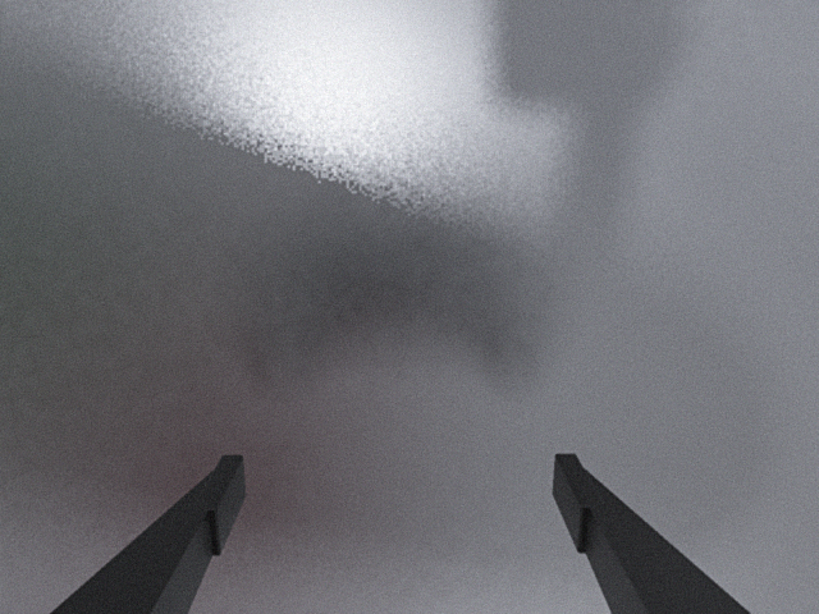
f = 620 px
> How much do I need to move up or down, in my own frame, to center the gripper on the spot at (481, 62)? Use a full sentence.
In the gripper frame, the vertical correction needed to align with the spot at (481, 62) is 11.6 centimeters up.
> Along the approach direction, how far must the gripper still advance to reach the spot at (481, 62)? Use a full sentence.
Along where the gripper points, the separation between its tips and the spot at (481, 62) is 3.3 centimeters.
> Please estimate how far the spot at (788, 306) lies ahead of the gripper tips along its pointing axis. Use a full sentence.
In the gripper's forward direction, the gap from the tips to the spot at (788, 306) measures 3.7 centimeters.
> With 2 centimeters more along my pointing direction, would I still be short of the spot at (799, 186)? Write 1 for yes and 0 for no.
1
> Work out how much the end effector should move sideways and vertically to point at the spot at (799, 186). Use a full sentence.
The alignment correction needed for the spot at (799, 186) in the gripper frame is 12.6 centimeters right and 8.0 centimeters up.
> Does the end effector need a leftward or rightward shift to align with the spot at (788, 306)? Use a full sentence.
To line up with the spot at (788, 306), the gripper must shift right.
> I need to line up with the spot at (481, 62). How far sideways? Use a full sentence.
With respect to the gripper tips, the lateral displacement of the spot at (481, 62) is 2.5 centimeters right.
